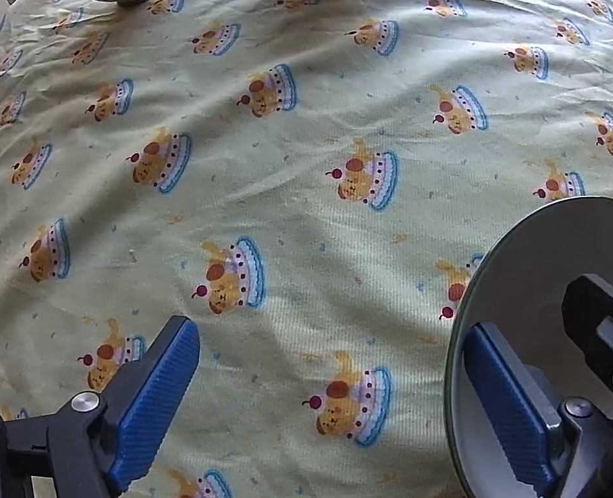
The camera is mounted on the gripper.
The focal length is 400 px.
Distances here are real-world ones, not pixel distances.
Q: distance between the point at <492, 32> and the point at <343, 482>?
about 12.2 inches

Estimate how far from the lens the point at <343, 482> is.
about 6.0 inches

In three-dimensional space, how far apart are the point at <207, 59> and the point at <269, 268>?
about 6.3 inches

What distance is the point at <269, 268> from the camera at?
about 7.6 inches

